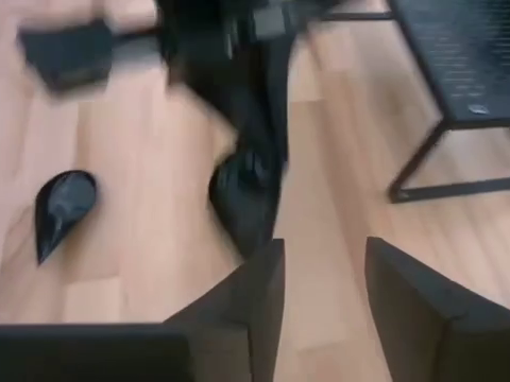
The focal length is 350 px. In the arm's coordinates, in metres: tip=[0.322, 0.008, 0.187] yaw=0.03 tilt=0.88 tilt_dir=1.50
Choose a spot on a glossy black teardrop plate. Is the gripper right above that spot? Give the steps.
Glossy black teardrop plate: at (68, 195)
Where the gripper would land: (279, 335)
Error right in the picture: about -0.194 m
Error up in the picture: about 0.111 m
Picture right, in the arm's axes = (cos(yaw), sin(yaw)) = (cos(0.03), sin(0.03)) = (1.000, 0.030)
Picture up, in the arm's axes = (-sin(yaw), cos(yaw)) = (-0.030, 1.000)
Move = error right * picture right + error up * picture up = -0.194 * (1.000, 0.030) + 0.111 * (-0.030, 1.000) = (-0.197, 0.105) m
Goal = tip + move = (0.322, 0.008) + (-0.197, 0.105) = (0.125, 0.113) m
Length of the move = sqrt((-0.197)^2 + 0.105^2) = 0.223 m
Lined up (within 0.02 m)? 0.223 >= 0.02, so no
